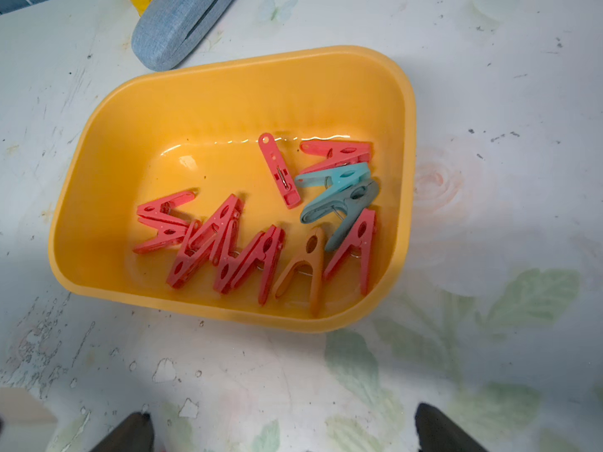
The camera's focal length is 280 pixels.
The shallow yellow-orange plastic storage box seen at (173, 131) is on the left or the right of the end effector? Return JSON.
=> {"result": "left"}
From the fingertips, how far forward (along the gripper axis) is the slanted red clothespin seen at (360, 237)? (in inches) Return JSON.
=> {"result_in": 4.8}
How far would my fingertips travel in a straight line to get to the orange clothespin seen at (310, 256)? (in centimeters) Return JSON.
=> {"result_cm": 12.2}
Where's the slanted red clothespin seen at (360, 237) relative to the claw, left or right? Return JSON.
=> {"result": "right"}
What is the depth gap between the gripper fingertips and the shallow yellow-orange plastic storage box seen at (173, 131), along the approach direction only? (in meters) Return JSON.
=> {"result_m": 0.224}
